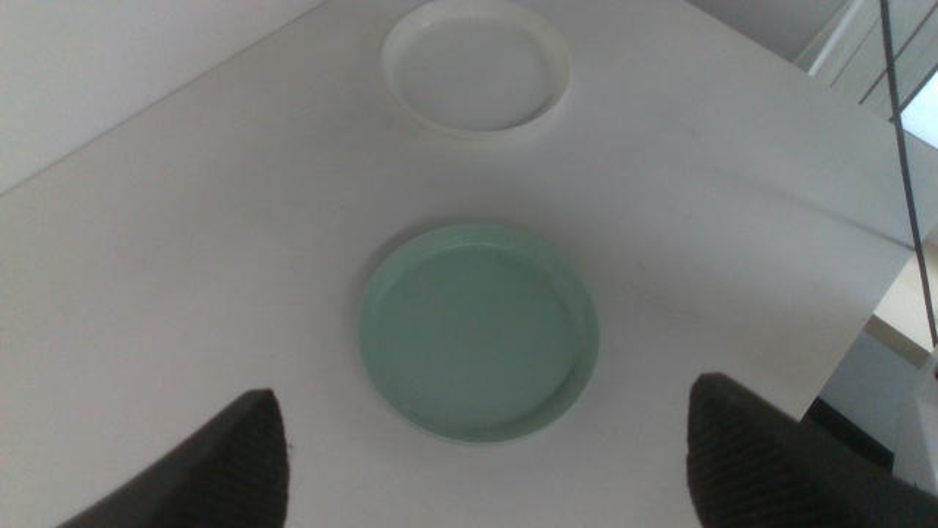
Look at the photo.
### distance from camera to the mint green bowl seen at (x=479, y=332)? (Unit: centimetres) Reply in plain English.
Approximately 54.1 cm.

